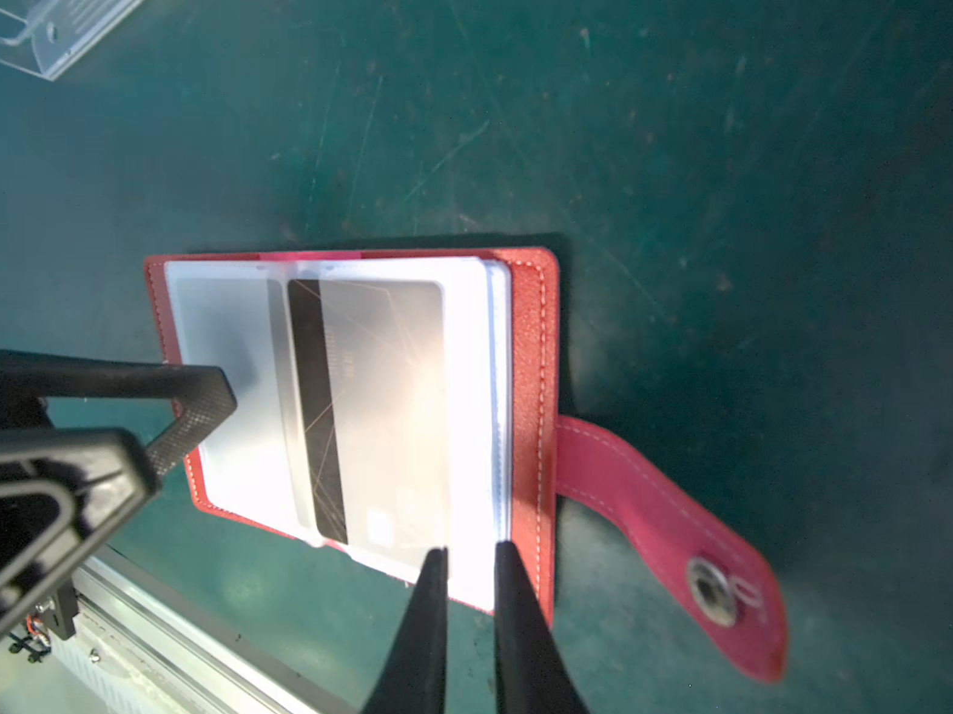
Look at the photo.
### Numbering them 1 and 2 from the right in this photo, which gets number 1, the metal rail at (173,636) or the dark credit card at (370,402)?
the dark credit card

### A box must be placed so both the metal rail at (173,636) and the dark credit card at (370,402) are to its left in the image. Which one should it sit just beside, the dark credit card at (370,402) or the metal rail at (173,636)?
the dark credit card

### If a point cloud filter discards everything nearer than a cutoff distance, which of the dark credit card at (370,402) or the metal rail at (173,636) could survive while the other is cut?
the metal rail

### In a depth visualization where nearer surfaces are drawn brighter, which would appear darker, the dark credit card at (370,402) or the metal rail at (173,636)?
the metal rail

